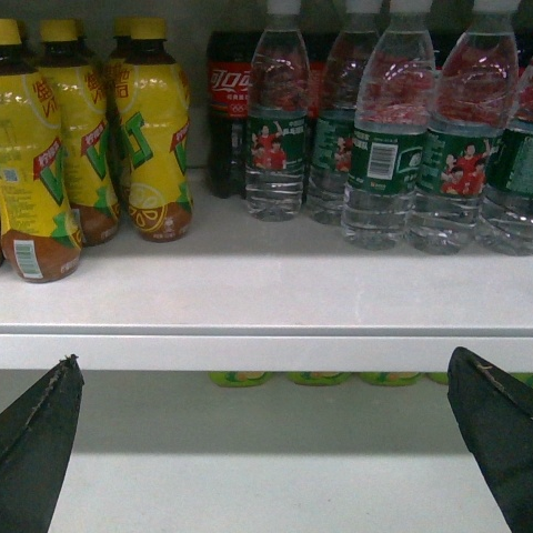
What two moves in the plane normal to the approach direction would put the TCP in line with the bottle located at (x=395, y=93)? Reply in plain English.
Aiming the tool tip at the bottle located at (x=395, y=93) without moving forward requires 14.3 centimeters right and 1.3 centimeters up.
